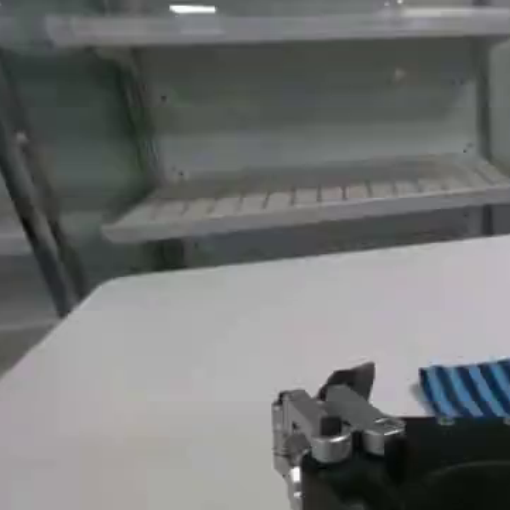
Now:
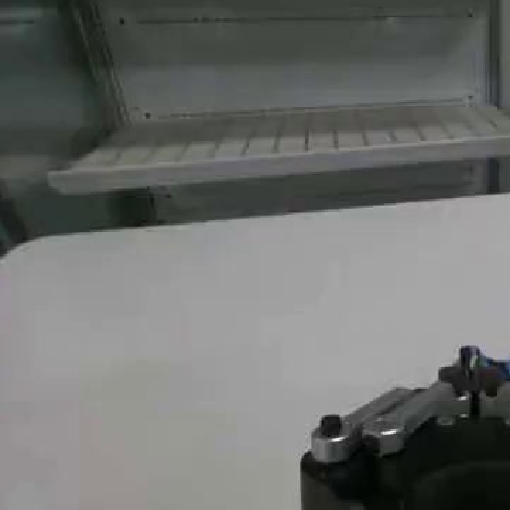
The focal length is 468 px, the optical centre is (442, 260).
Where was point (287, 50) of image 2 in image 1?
[303, 115]
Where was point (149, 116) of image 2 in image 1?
[182, 174]
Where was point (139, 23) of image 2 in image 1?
[178, 97]
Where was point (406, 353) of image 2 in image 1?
[391, 355]
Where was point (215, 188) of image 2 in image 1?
[238, 236]
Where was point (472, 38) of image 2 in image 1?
[465, 101]
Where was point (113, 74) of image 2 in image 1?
[155, 140]
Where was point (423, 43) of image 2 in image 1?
[421, 106]
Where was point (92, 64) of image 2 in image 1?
[137, 133]
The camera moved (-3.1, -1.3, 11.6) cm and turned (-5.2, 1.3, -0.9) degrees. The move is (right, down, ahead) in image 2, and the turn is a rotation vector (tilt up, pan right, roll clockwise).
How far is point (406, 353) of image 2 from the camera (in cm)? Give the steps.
Match in image 1: (391, 355)
Lens distortion: small
With the camera's turn undone = (391, 355) rotated by (5.2, -1.3, 0.9) degrees = (380, 311)
Parallax in y = 311 − 353 = -42 px
Pixels from centre = 311 − 260 = 51 px
Depth = (focal length × move down − pixels from centre × move ahead) / parallax = (468 × (-1.3) − 51 × 11.6) / (-42) = (-608.4 − 591.6) / (-42) = -1200 / (-42) = 28.6 cm
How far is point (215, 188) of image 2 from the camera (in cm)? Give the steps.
Match in image 1: (238, 236)
Lens distortion: small
With the camera's turn undone = (238, 236) rotated by (5.2, -1.3, 0.9) degrees = (224, 189)
Parallax in x = 224 − 215 = 9 px, too small to triangulate
Estimated depth ≈ 115.9 cm
